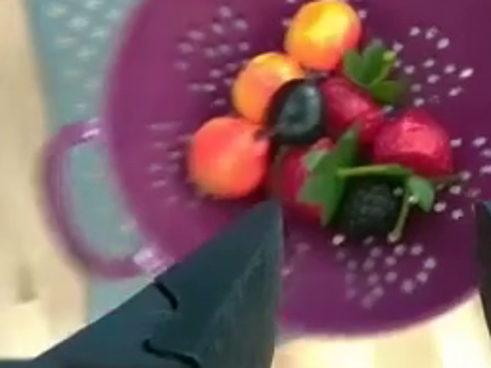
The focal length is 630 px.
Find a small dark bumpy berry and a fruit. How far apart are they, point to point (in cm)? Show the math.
Small dark bumpy berry: pixel (371, 202), depth: about 23.3 cm
Fruit: pixel (227, 154), depth: about 22.6 cm
Gap across the image: about 5.5 cm
Depth gap = 23.3 - 22.6 = 0.7 cm
Distance = sqrt(gap across the image^2 + depth gap^2) = sqrt(5.5^2 + 0.7^2) = 5.5 cm
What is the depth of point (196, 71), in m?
0.248
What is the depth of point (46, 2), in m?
0.281
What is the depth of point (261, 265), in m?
0.085
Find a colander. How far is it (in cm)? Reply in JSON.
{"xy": [367, 286], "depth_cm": 20.9}
